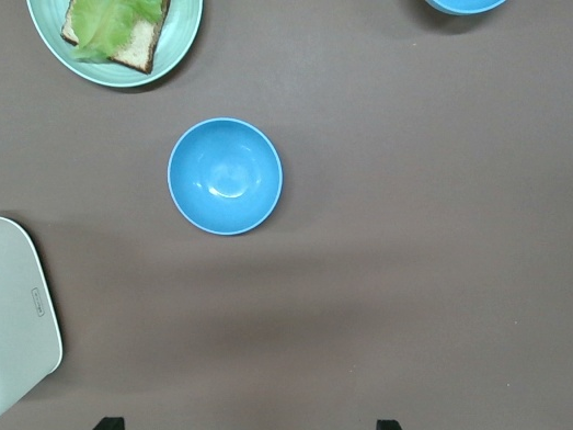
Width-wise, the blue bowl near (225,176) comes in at 0.137 metres.
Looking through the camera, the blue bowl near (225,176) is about 0.536 metres away.
